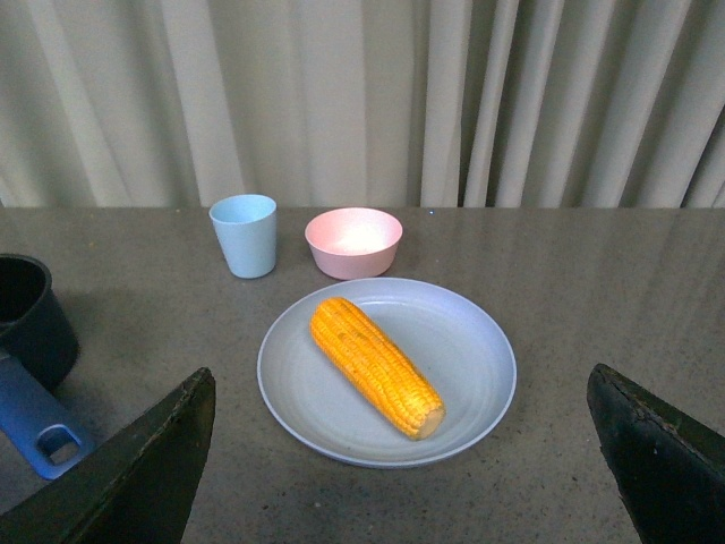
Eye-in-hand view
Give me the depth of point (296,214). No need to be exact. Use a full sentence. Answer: In camera coordinates, point (296,214) has a depth of 70 cm.
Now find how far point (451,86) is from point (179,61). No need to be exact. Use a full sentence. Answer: As the crow flies, point (179,61) to point (451,86) is 36 cm.
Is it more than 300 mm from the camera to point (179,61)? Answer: Yep
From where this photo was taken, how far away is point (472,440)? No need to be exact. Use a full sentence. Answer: Measured from the camera, point (472,440) is 33 cm away.
